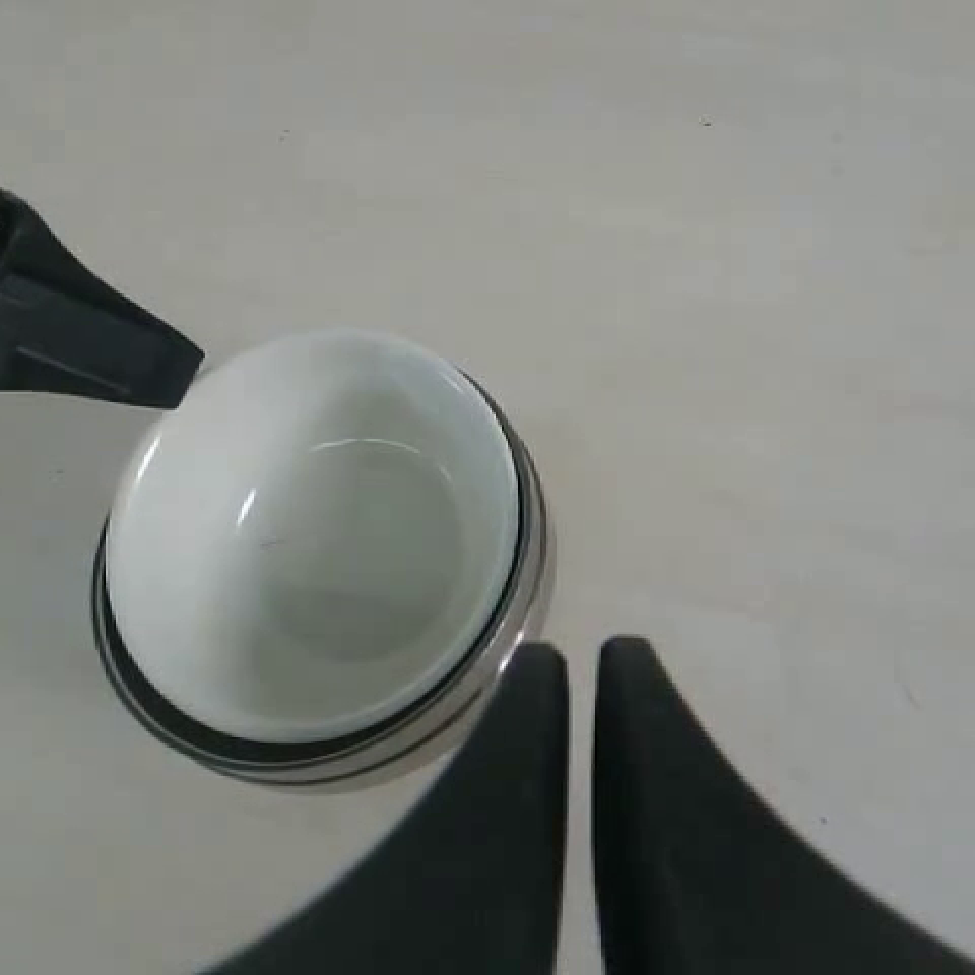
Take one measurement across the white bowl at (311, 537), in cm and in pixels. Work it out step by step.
True span ≈ 12.9 cm
Opposite edges: (159, 691), (468, 382)
Apparent span = √((468 − 159)² + (691 − 382)²) = 437 px
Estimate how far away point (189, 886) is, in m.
0.34
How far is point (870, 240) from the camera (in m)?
0.42
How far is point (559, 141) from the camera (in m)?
0.48
